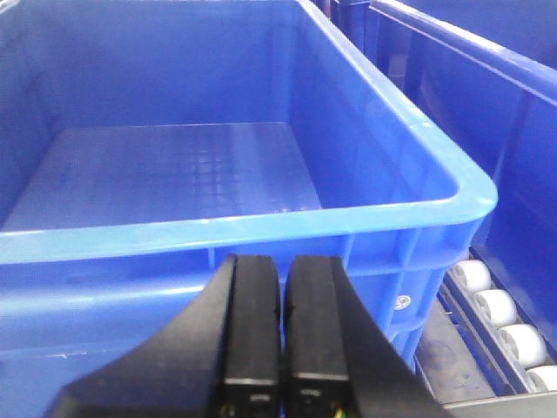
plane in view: No
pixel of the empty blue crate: <434, 188>
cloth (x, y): Not found
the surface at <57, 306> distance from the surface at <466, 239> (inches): 6.4
